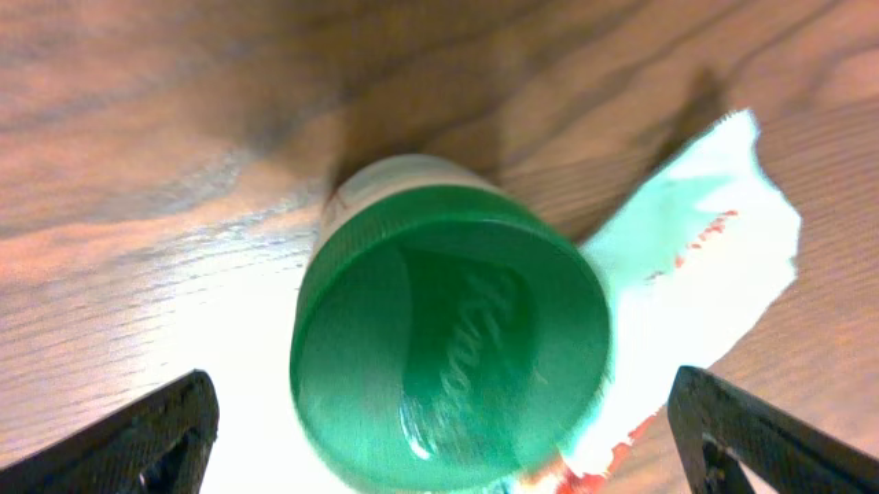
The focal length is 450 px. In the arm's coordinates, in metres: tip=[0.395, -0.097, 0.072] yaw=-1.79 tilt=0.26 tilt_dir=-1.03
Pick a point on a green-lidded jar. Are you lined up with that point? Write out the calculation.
Green-lidded jar: pixel (449, 354)
Spot straight below the gripper: (434, 408)
Gap right in the image ≈ 0.002 m
Gap up in the image ≈ 0.016 m
Image right, in the arm's axes = (cos(yaw), sin(yaw)) = (cos(-1.79), sin(-1.79)) = (-0.217, -0.976)
Image up, in the arm's axes = (-sin(yaw), cos(yaw)) = (0.976, -0.217)
Move = gap right · image right + gap up · image up = 0.002 · (-0.217, -0.976) + 0.016 · (0.976, -0.217) = (0.015, -0.005) m
Goal = tip + move = (0.395, -0.097) + (0.015, -0.005) = (0.410, -0.102) m
Distance to move = √(0.015² + (-0.005)²) = 0.016 m
Lined up (within 0.02 m)? 0.016 < 0.02, so yes
